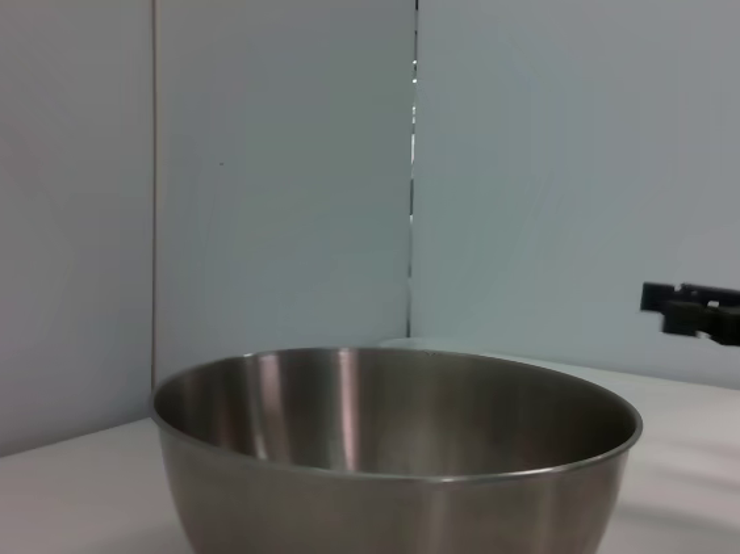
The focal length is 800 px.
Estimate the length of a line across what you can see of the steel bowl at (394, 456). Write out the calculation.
True size ≈ 17.7 cm
Edges: (163, 450), (628, 450)
Apparent size = 628 - 163 = 465 px
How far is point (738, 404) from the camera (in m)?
0.709
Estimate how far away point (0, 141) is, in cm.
53.5
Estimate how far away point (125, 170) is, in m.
0.615
